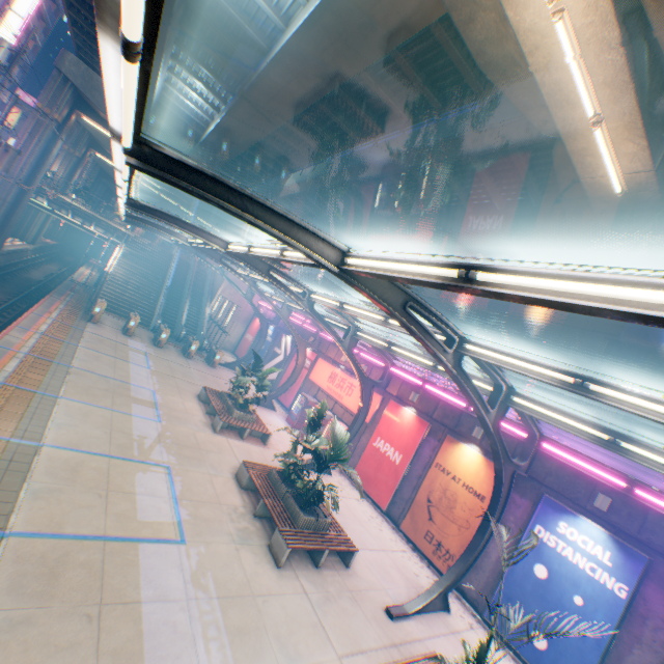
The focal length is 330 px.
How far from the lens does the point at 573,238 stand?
1189 centimetres

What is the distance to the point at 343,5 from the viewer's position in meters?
8.99

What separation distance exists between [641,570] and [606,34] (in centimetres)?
1205

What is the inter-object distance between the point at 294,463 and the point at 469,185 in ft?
48.5

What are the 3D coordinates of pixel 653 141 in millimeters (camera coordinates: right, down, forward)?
(6838, -4054, 7070)

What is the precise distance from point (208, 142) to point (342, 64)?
50.4 feet

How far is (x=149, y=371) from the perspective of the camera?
17.1 meters

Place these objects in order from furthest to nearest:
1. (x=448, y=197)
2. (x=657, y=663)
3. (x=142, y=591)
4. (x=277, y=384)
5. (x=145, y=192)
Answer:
1. (x=145, y=192)
2. (x=277, y=384)
3. (x=448, y=197)
4. (x=657, y=663)
5. (x=142, y=591)

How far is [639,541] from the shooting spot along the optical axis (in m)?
8.89

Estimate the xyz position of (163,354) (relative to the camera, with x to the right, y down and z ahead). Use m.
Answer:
(-10.85, 1.44, 21.36)

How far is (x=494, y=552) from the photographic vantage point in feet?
36.6

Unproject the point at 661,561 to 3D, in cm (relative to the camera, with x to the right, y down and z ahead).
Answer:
(841, 587, 848)

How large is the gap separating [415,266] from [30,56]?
72168 millimetres

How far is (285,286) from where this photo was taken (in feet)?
41.4

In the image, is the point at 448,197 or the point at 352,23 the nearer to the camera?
the point at 352,23

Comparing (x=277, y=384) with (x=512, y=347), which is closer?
(x=277, y=384)

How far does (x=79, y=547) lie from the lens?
247 inches

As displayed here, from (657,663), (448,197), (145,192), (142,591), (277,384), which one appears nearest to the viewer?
(142,591)

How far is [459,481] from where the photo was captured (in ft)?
41.9

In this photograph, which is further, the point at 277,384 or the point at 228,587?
the point at 277,384

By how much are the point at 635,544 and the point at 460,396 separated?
21.5 ft

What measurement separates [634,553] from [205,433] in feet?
46.3

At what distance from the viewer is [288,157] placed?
22.1 metres
